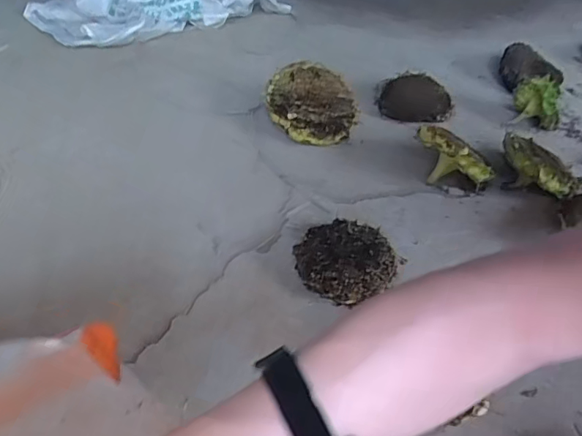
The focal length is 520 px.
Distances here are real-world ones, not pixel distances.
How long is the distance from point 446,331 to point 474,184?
0.74 metres

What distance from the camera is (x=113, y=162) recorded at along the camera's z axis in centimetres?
99.9

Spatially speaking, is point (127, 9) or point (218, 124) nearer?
point (218, 124)

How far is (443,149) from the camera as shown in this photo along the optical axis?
35.70 inches

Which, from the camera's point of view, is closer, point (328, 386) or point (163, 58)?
point (328, 386)

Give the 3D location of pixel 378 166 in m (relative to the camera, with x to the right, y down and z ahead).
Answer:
(0.178, -0.104, 1.044)

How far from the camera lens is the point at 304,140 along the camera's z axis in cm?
105.3

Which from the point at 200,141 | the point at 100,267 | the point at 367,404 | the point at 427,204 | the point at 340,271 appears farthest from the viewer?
the point at 200,141

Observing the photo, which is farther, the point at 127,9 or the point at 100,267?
the point at 127,9

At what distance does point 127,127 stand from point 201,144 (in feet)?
0.50

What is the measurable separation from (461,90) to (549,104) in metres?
0.26

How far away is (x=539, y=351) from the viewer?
274mm

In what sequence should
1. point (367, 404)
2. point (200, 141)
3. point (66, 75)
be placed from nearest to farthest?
point (367, 404), point (200, 141), point (66, 75)

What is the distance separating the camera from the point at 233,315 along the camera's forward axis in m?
0.76

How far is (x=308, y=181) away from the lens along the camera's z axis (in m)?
0.99

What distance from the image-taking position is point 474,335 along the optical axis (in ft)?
0.89

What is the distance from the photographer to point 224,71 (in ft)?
4.38

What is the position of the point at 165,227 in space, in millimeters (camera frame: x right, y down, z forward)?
(-216, 16, 906)

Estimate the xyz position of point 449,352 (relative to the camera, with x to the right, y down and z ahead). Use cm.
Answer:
(8.5, 7.2, 27.5)

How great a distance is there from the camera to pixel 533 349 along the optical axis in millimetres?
273

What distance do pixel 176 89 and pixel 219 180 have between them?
0.33 m

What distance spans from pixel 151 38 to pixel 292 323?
38.32 inches

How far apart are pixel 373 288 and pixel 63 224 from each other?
51.5 cm
